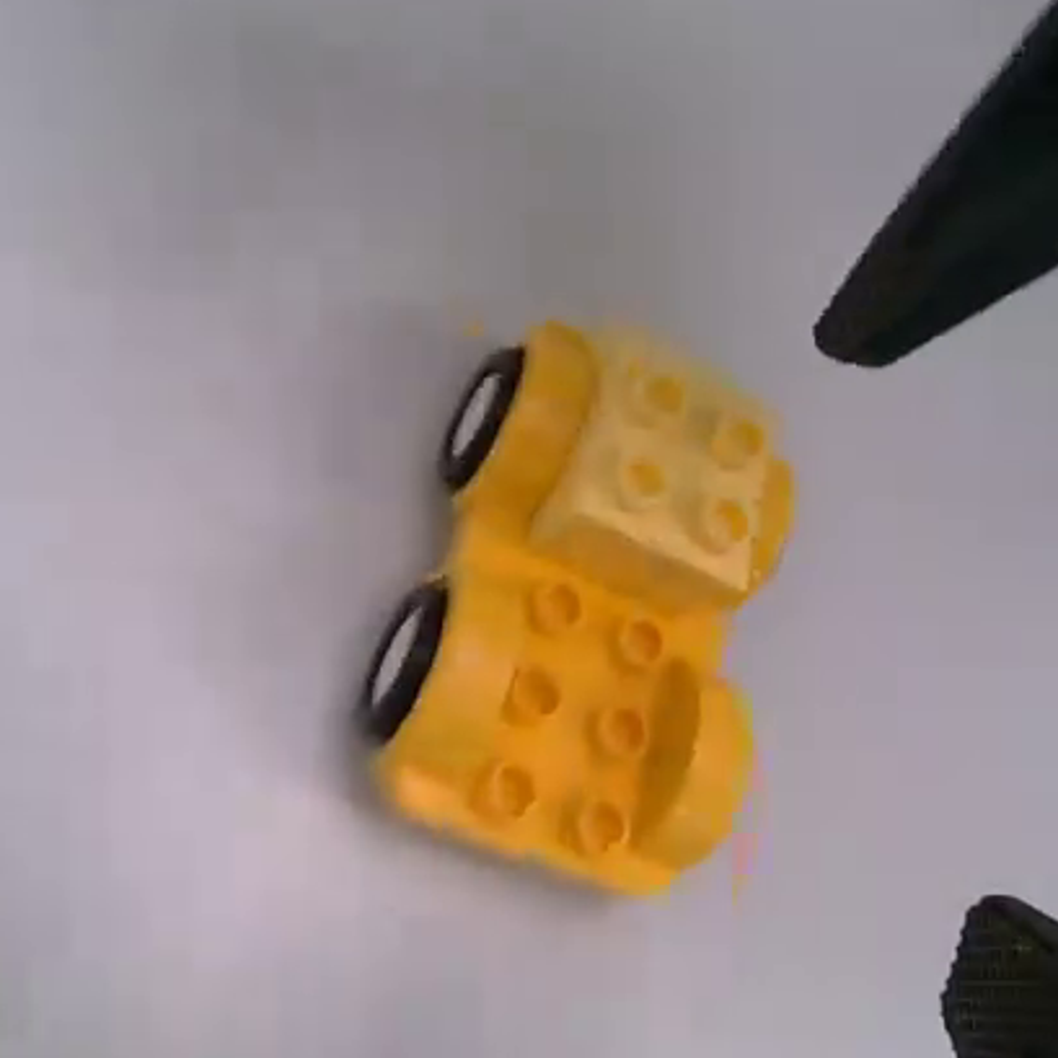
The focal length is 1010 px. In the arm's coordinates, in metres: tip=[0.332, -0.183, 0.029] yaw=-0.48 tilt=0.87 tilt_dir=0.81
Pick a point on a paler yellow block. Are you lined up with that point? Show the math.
Paler yellow block: at (660, 469)
Spot straight below the gripper: (334, 968)
Offset right in the picture ≈ 0.040 m
Offset up in the picture ≈ 0.072 m
Picture right, in the arm's axes = (cos(yaw), sin(yaw)) = (cos(-0.48), sin(-0.48)) = (0.887, -0.462)
Picture up, in the arm's axes = (-sin(yaw), cos(yaw)) = (0.462, 0.887)
Move = offset right × picture right + offset up × picture up = 0.040 × (0.887, -0.462) + 0.072 × (0.462, 0.887) = (0.069, 0.045) m
Goal = tip + move = (0.332, -0.183) + (0.069, 0.045) = (0.401, -0.138) m
Length of the move = √(0.069² + 0.045²) = 0.082 m
Lined up (within 0.02 m)? 0.082 ≥ 0.02, so no
